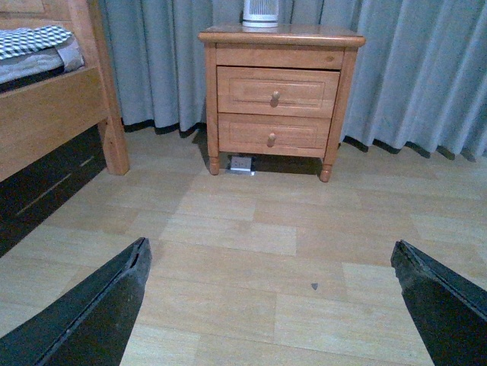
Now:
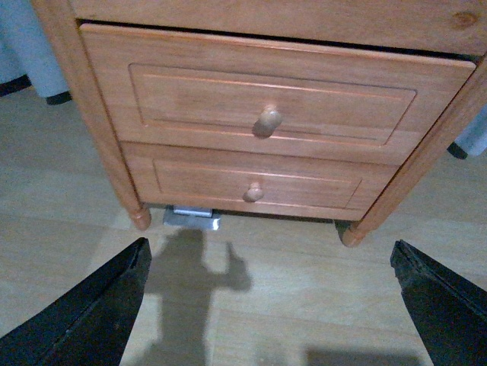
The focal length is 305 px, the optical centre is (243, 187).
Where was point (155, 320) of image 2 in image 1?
[199, 338]
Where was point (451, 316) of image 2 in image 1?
on the gripper
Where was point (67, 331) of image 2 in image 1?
on the gripper
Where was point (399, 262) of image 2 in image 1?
on the gripper
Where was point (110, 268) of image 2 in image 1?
on the gripper
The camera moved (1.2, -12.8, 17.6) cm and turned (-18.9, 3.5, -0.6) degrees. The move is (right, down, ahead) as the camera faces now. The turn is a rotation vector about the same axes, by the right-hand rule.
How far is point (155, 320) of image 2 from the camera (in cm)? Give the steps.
Same point in image 1: (199, 338)
Lens distortion: small
Corrected for the turn = (199, 338) rotated by (18.9, -3.5, 0.6) degrees = (184, 227)
Disparity in y = 227 - 320 = -93 px
Pixels from centre = 227 - 187 = 40 px
Depth = (focal length * move down - pixels from centre * move ahead) / disparity = (305 * (-12.8) - 40 * 17.6) / (-93) = (-3904 - 704) / (-93) = -4608 / (-93) = 49.5 cm
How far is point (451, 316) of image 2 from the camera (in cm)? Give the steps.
Same point in image 1: it moves with the camera, so can't triangulate
Estimated depth ~ 7.7 cm
